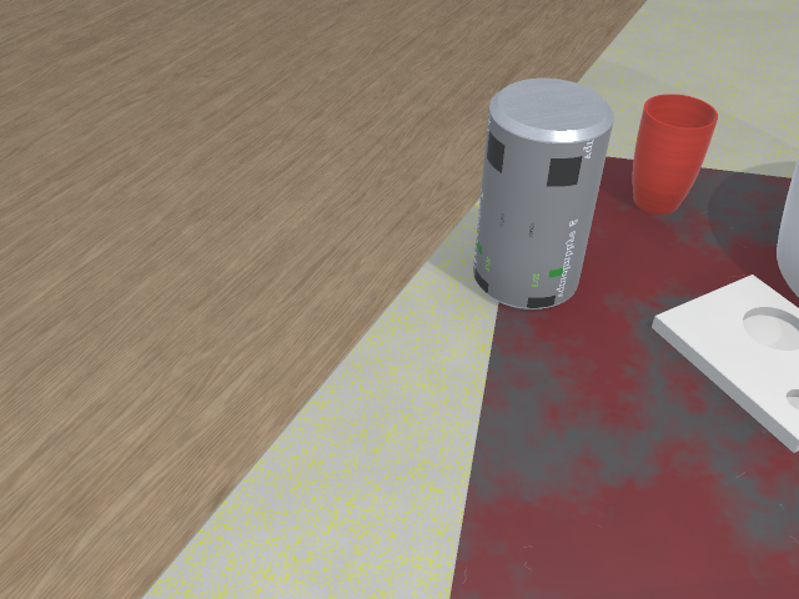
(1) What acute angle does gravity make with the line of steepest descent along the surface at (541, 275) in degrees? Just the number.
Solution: 0
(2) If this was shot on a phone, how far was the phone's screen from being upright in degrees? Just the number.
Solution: 42
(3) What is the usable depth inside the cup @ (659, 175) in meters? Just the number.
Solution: 0.069
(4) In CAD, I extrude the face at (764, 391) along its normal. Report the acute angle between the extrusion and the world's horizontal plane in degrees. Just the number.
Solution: 90
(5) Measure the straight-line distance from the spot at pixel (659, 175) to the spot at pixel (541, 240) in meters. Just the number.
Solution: 0.139
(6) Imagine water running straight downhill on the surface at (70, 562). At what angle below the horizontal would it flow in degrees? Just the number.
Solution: 0
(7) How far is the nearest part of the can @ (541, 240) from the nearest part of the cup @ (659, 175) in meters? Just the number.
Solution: 0.079
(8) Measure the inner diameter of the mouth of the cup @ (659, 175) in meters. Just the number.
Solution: 0.044
